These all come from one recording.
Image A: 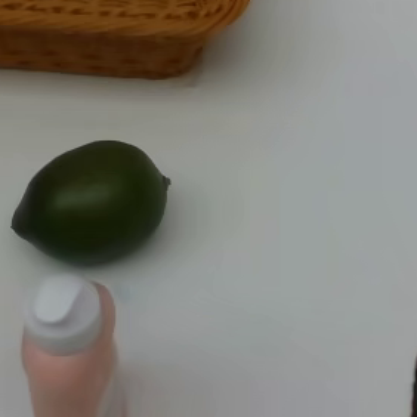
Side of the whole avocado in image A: left.
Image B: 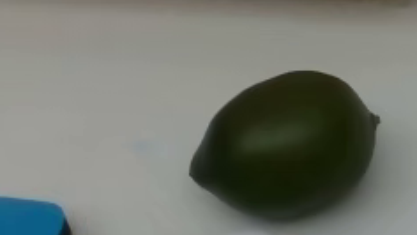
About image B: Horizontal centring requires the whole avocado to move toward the left.
